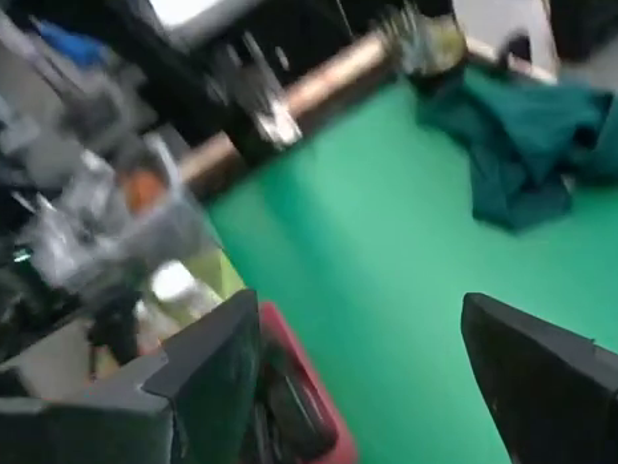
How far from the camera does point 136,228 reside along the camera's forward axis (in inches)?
21.92

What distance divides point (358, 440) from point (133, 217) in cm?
39.7

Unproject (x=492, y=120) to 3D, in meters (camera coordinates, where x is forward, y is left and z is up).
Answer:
(0.521, -0.226, 0.137)

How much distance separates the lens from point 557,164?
1.505ft

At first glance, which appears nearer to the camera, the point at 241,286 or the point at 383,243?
the point at 383,243

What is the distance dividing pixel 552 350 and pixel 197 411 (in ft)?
0.194

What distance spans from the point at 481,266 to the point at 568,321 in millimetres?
101

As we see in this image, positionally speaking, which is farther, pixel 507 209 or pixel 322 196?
pixel 322 196

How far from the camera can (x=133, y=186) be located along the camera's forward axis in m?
0.607

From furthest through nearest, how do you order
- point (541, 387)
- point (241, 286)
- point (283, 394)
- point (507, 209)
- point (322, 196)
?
point (322, 196) → point (241, 286) → point (507, 209) → point (283, 394) → point (541, 387)

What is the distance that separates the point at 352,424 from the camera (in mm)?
420

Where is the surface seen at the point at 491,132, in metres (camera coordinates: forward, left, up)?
(0.526, -0.226, 0.123)

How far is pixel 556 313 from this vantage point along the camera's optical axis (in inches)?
15.77

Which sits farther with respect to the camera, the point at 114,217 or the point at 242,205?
the point at 242,205

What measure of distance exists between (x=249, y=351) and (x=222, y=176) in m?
0.731

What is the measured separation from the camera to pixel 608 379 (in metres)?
0.061

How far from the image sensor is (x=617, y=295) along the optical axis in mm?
385

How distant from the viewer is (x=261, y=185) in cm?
73.7

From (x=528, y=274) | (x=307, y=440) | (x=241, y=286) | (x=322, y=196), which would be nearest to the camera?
(x=307, y=440)

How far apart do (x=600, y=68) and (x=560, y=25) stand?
0.253 m

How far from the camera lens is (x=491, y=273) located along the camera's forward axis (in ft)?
1.492

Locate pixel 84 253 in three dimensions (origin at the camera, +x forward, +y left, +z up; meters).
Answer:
(0.557, 0.287, -0.027)

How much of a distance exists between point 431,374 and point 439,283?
0.338 feet
